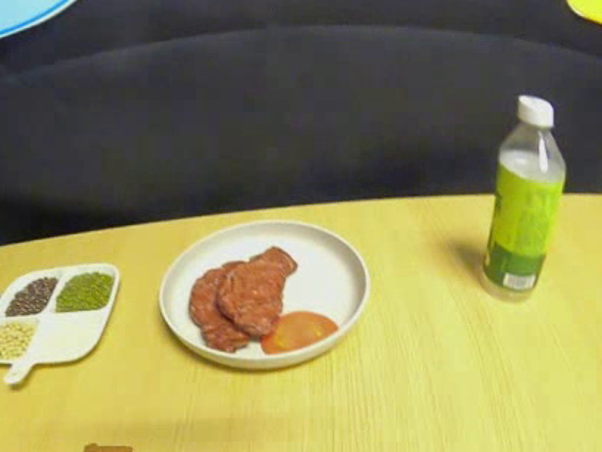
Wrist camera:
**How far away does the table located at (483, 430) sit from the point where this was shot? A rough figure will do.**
33 cm

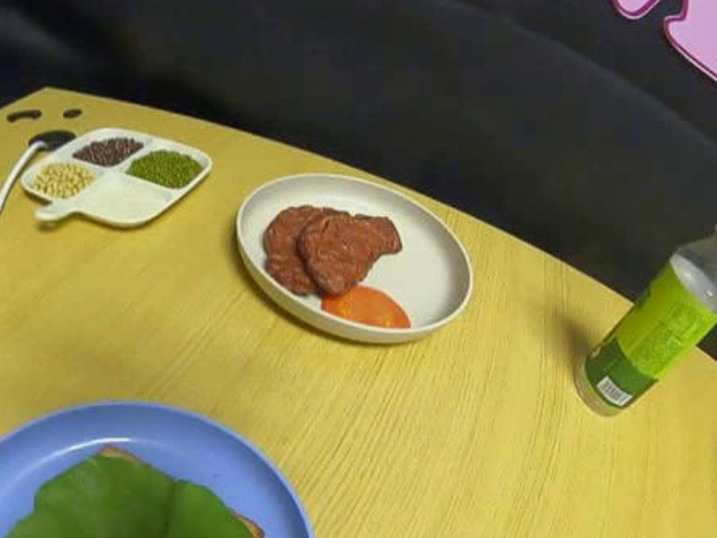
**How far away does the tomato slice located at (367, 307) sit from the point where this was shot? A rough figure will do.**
40 cm

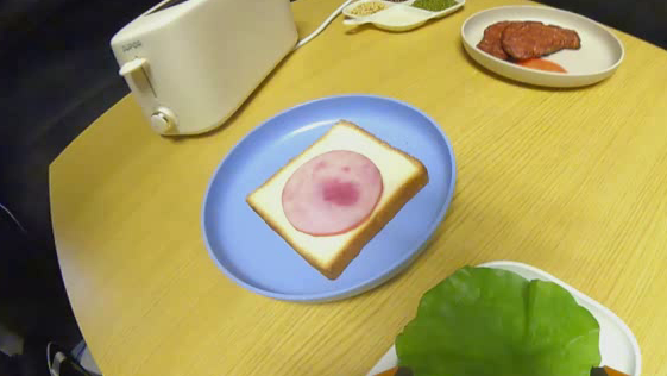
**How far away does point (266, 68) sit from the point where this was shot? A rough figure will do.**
47 cm

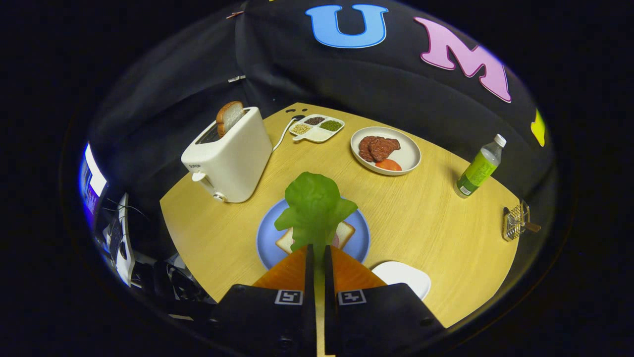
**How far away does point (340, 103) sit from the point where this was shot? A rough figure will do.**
62 cm

